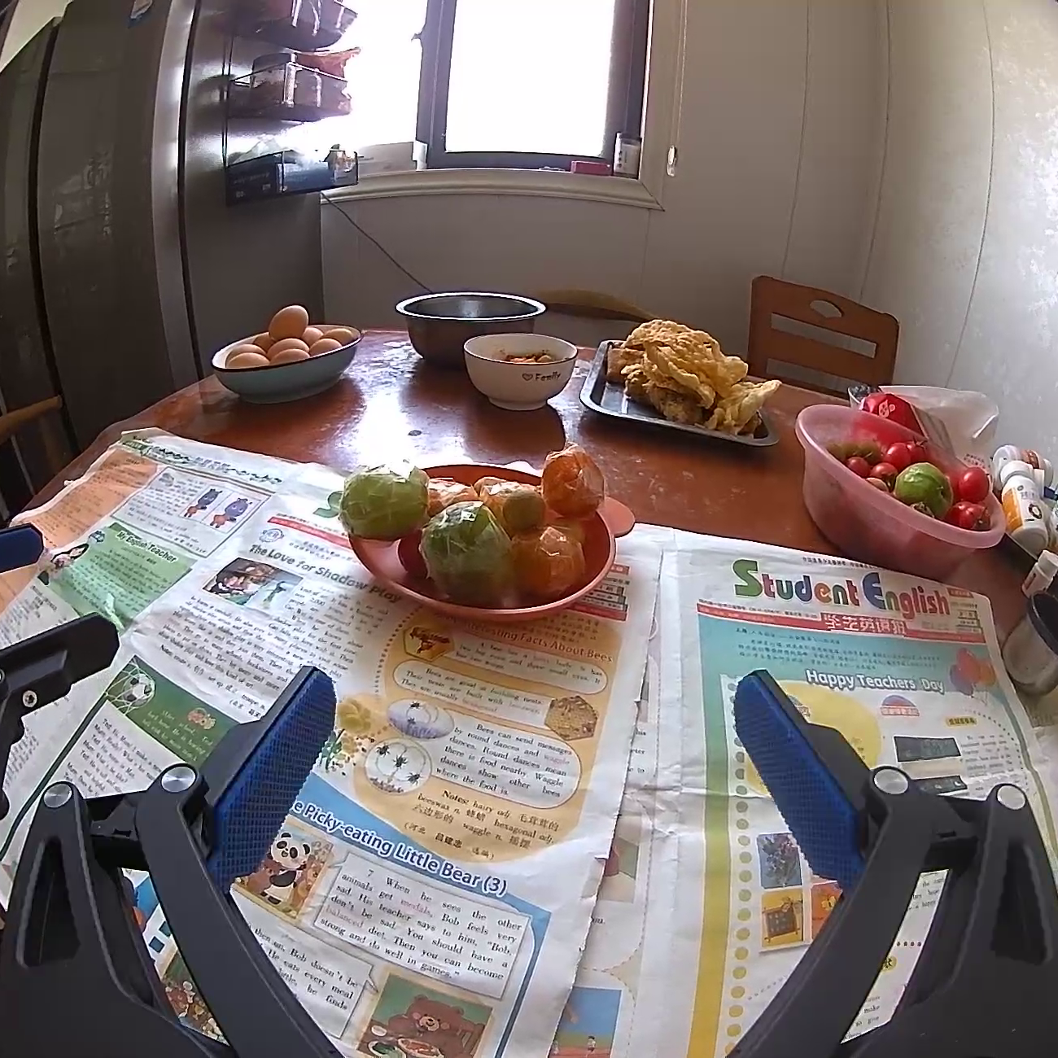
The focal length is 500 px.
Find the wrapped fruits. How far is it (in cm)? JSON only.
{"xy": [471, 550], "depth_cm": 23.5}
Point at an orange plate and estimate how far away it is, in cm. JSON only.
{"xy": [597, 562], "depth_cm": 27.4}
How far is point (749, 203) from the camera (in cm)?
99.8
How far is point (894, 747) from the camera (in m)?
0.198
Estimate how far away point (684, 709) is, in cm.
22.4
